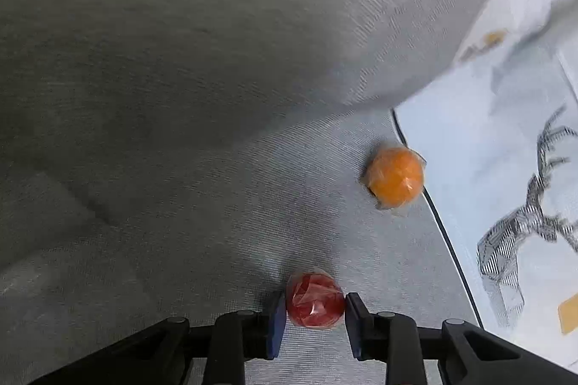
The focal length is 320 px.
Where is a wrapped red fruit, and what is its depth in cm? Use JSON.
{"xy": [315, 300], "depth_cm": 14.9}
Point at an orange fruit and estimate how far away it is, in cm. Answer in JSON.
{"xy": [395, 177], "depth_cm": 19.8}
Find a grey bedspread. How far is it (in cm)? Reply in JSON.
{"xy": [164, 211], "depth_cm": 14.5}
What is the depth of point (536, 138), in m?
0.273
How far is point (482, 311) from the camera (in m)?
0.276
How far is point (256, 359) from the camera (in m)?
0.164
